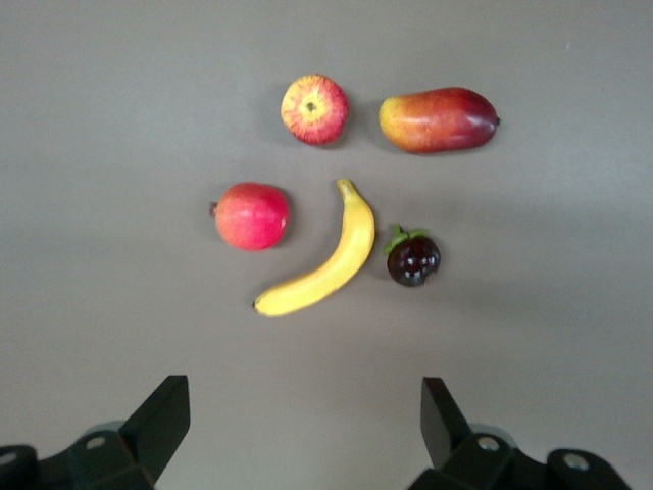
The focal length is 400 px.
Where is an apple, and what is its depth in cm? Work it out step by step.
Position in the image: (313, 104)
Endpoints: (299, 140), (330, 79)
Apparent span = sqrt((330 - 299)**2 + (140 - 79)**2) = 68 px
Real span ~ 6.7 cm
Depth = focal length * real span / apparent span = 400 * 6.7 / 68 = 39.4 cm
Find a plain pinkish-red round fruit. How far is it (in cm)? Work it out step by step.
Position in the image: (250, 213)
Endpoints: (213, 209), (286, 222)
Apparent span = sqrt((286 - 213)**2 + (222 - 209)**2) = 74 px
Real span ~ 7.9 cm
Depth = focal length * real span / apparent span = 400 * 7.9 / 74 = 42.7 cm
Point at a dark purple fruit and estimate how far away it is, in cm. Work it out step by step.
Position in the image: (413, 254)
Endpoints: (408, 286), (415, 229)
Apparent span = sqrt((415 - 408)**2 + (286 - 229)**2) = 57 px
Real span ~ 6.4 cm
Depth = focal length * real span / apparent span = 400 * 6.4 / 57 = 44.9 cm
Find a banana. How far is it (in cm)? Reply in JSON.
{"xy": [302, 291], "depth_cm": 46.4}
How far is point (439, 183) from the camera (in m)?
0.460
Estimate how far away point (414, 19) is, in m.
0.424
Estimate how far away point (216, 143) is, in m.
0.469
